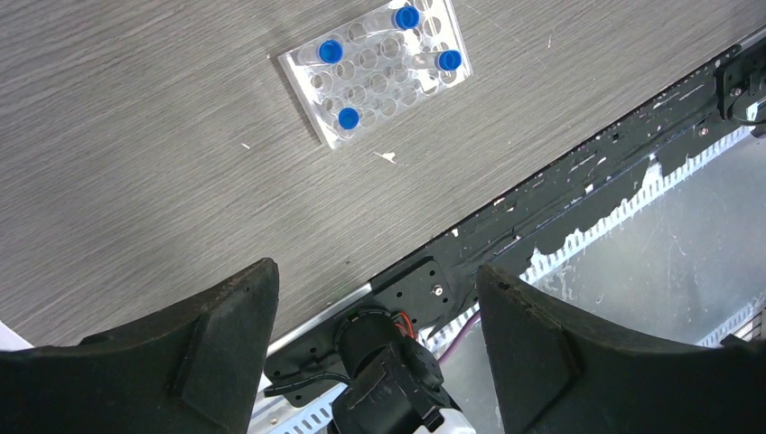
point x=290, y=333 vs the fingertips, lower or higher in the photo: lower
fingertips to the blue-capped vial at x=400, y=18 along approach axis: 16.0 cm
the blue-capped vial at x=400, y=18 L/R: right
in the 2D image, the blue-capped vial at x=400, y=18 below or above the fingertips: above
